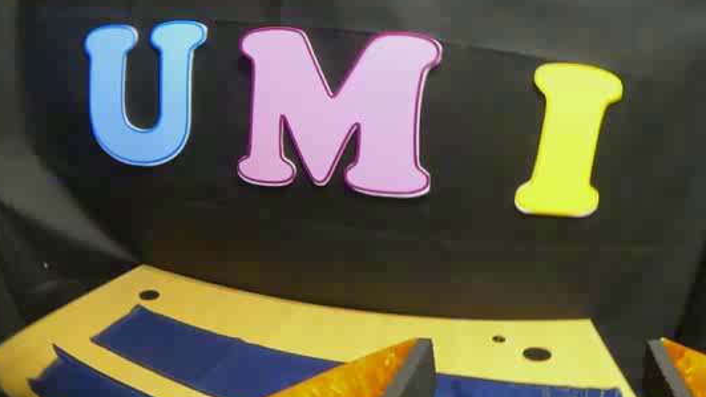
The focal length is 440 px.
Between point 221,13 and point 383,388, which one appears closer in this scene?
point 383,388

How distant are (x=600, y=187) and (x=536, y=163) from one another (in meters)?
0.165

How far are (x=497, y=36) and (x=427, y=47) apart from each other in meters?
0.146

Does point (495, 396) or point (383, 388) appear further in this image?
point (495, 396)

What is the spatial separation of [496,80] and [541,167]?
0.223m

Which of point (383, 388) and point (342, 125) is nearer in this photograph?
point (383, 388)

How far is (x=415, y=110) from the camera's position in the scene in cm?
79.8

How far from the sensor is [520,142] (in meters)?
0.793

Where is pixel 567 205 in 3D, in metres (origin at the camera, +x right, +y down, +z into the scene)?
(0.437, 0.021, 0.796)

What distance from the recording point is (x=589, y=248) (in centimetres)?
82.5

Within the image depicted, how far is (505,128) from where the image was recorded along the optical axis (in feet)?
2.586

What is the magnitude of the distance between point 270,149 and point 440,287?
468 mm

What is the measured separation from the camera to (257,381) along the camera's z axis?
62.9 centimetres

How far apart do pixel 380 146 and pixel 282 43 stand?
304 mm

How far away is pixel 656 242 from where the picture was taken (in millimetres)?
808

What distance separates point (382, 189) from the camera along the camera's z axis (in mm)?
830

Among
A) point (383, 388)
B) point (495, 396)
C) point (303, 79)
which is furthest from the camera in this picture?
point (303, 79)

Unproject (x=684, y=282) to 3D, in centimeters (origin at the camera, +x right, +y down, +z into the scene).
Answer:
(78.6, 27.0, 80.3)

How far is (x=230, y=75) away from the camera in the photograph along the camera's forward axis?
0.809 m

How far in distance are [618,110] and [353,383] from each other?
892 millimetres

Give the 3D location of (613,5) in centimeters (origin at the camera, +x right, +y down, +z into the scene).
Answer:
(52.9, -48.2, 70.2)

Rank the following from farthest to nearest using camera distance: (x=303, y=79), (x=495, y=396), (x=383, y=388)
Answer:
(x=303, y=79), (x=495, y=396), (x=383, y=388)

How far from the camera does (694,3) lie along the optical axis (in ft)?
2.140
